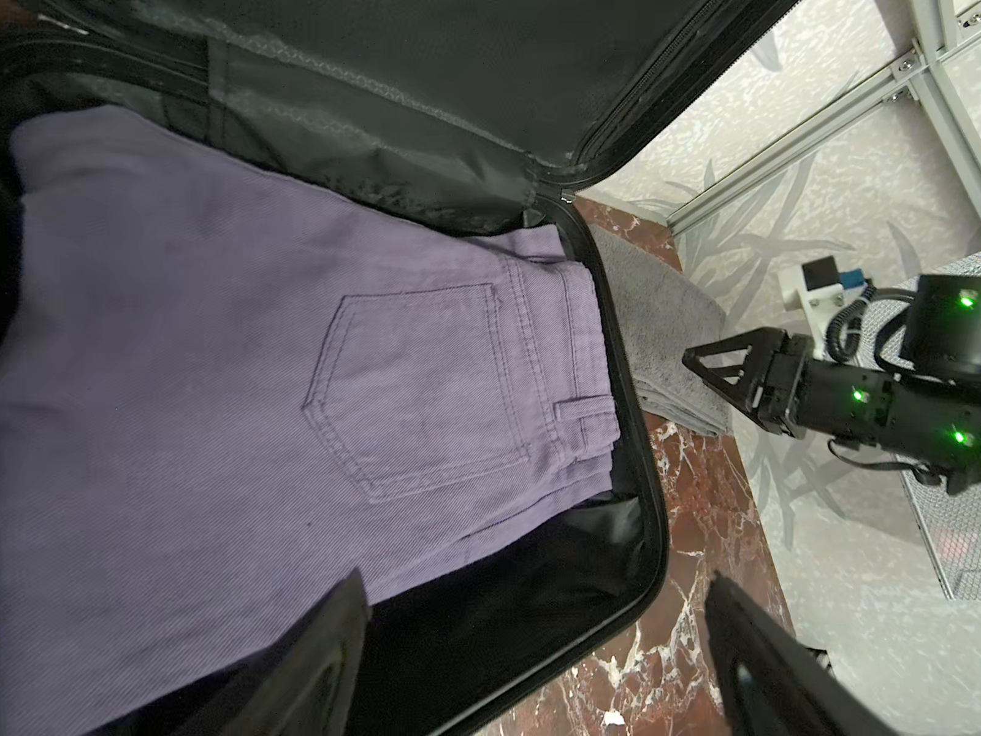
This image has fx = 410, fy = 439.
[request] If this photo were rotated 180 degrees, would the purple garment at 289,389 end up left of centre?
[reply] no
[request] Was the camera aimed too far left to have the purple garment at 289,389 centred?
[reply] no
